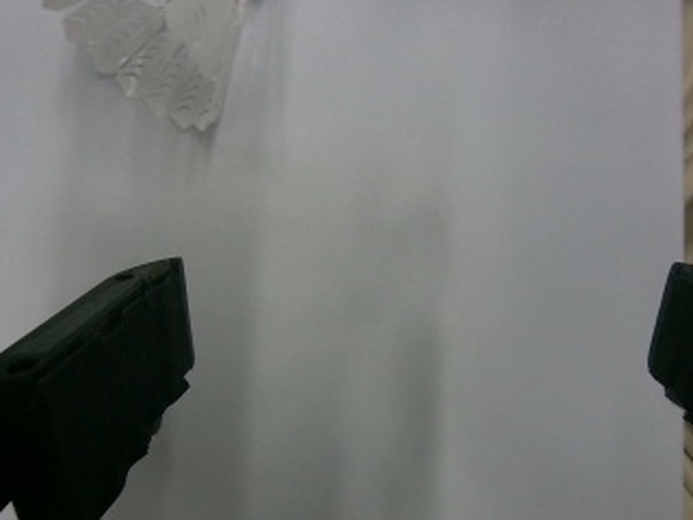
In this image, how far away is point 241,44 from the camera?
0.611ft

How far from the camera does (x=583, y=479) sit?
0.176m

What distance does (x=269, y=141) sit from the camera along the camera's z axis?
184mm

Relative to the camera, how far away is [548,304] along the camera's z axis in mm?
181

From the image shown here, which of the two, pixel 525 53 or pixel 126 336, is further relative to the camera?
pixel 525 53

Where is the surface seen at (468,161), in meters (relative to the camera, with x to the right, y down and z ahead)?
(0.049, -0.039, 0.184)

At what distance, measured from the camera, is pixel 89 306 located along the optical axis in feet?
0.246

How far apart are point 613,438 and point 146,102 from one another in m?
0.223

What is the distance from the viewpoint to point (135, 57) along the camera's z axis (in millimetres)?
184

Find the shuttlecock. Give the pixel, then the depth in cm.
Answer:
(163,48), 18.4 cm

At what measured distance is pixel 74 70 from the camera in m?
0.184

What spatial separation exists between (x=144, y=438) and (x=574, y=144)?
181mm

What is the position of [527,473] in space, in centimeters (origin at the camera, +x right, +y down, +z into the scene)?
(7.0, 8.2, 17.6)

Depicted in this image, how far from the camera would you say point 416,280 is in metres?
0.180

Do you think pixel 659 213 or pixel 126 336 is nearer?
pixel 126 336

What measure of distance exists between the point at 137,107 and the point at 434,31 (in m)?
0.120

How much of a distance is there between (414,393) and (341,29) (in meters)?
0.146
